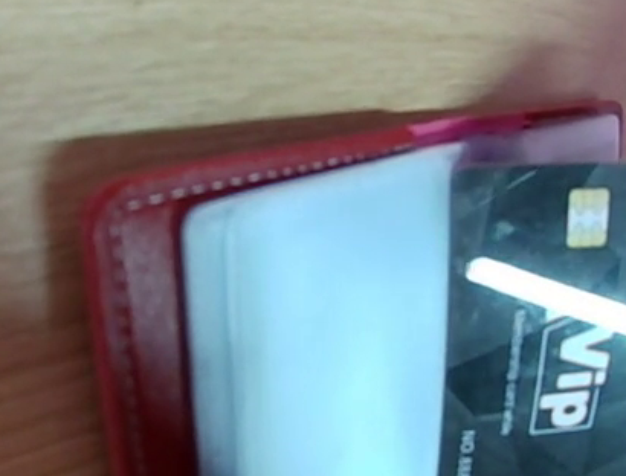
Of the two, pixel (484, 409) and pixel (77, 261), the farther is pixel (484, 409).
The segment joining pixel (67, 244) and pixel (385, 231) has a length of 4.9cm.
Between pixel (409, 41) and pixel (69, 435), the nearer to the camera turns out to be pixel (69, 435).
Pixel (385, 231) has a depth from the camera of 10.2cm.
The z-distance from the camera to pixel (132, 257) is 7.5cm.
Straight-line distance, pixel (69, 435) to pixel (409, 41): 8.4cm.
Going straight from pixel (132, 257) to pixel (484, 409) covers 8.5cm.
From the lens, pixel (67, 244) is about 7.5cm away.
